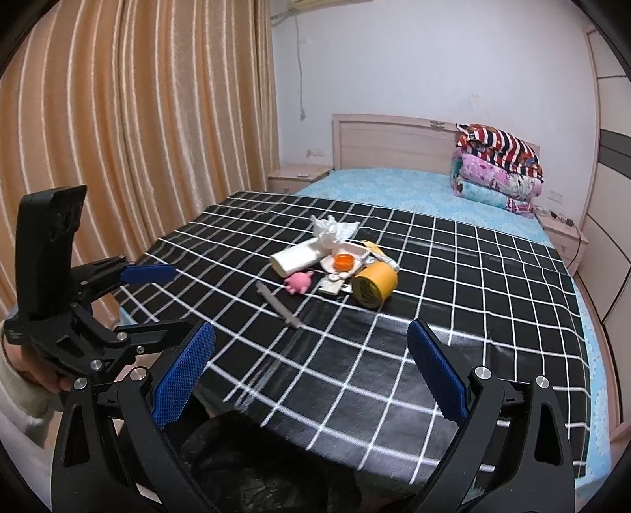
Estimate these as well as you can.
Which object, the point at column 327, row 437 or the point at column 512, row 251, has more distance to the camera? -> point at column 512, row 251
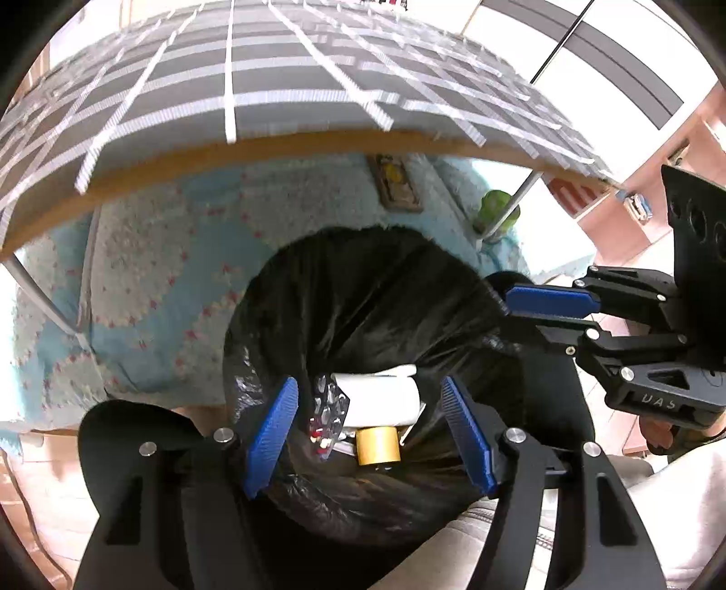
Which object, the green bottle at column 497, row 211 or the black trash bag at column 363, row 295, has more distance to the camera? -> green bottle
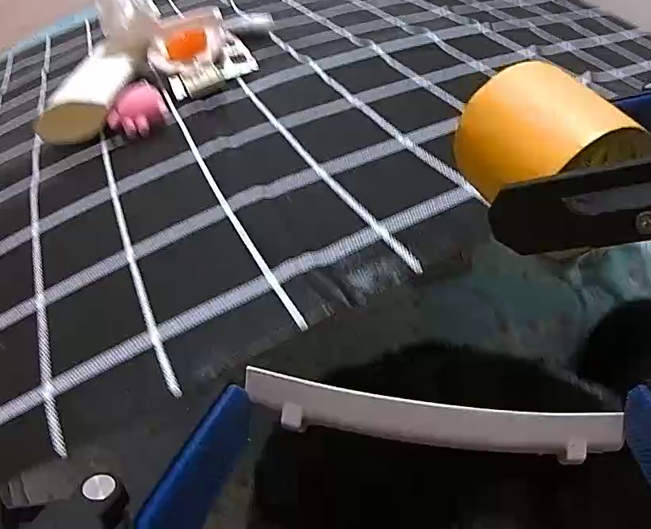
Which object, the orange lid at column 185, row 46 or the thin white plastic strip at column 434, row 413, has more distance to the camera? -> orange lid
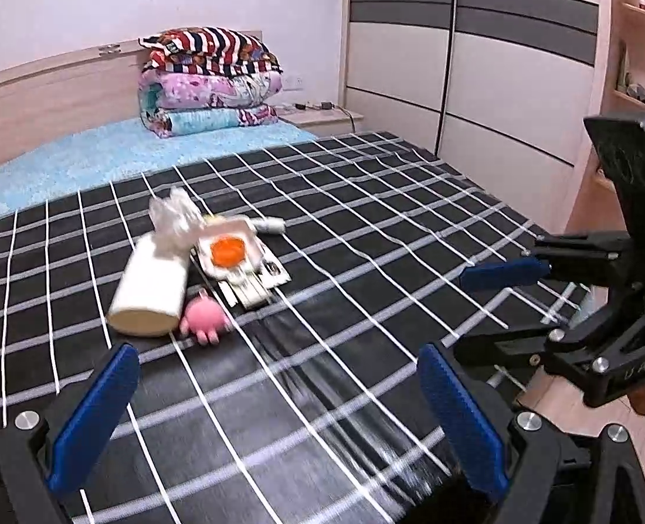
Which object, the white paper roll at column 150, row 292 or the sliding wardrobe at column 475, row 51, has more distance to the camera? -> sliding wardrobe
